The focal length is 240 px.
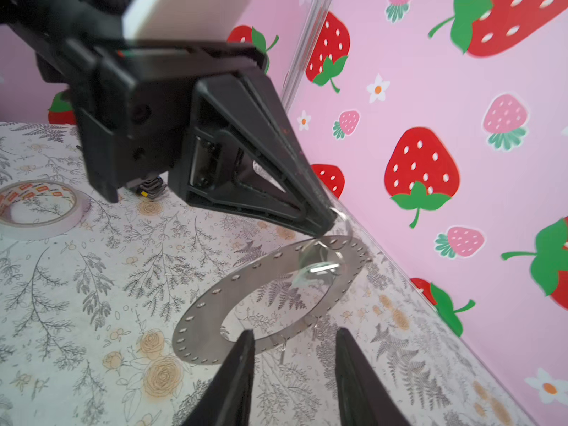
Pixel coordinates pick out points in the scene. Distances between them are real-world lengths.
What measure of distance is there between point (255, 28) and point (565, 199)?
0.757 meters

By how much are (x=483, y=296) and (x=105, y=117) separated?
670mm

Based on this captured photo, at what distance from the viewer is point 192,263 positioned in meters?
0.401

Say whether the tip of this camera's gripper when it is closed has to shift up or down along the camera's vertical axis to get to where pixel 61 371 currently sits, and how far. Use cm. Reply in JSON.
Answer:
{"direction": "down", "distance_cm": 10.7}

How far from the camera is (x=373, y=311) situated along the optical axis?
47.4cm

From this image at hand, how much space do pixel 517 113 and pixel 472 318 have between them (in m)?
0.407

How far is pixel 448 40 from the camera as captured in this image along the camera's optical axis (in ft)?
1.561

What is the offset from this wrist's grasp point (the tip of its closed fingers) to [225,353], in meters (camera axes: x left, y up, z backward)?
(0.037, -0.026, -0.044)

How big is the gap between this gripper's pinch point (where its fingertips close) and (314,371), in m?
0.313

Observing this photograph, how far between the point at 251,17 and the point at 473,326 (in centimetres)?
88.0

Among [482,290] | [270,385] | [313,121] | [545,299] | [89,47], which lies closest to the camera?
[89,47]

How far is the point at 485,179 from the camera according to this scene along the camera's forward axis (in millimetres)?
466

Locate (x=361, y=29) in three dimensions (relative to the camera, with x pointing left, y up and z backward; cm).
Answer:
(-20.4, 45.1, -60.8)

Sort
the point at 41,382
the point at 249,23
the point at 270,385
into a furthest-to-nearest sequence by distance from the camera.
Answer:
the point at 249,23, the point at 270,385, the point at 41,382

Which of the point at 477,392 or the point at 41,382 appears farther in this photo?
the point at 477,392

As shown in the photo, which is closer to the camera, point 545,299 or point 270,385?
point 270,385

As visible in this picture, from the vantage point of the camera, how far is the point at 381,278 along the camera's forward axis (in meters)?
0.548

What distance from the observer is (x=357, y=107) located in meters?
0.652

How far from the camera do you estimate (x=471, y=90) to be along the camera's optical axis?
1.512ft

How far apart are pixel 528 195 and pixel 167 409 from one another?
645 millimetres

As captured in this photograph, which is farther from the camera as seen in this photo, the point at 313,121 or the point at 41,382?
the point at 313,121

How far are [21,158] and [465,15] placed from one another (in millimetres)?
844

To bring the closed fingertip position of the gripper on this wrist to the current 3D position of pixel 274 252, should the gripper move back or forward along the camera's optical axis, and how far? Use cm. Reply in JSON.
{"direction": "forward", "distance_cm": 2.4}

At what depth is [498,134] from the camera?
441 mm

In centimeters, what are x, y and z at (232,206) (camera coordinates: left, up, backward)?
(2.8, 0.4, -13.3)

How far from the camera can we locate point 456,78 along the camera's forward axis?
0.476m

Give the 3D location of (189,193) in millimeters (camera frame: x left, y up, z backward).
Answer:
(51, 10, -132)
